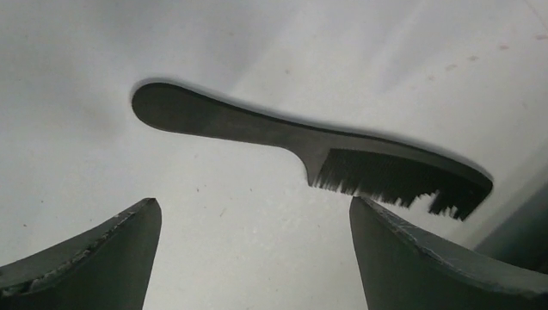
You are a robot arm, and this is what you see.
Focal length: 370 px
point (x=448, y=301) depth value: 7.5 cm.
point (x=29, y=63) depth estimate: 13.9 cm.
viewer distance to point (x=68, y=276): 7.6 cm.
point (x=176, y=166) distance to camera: 17.4 cm.
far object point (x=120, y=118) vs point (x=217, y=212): Point (x=217, y=212).
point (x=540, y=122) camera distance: 20.9 cm.
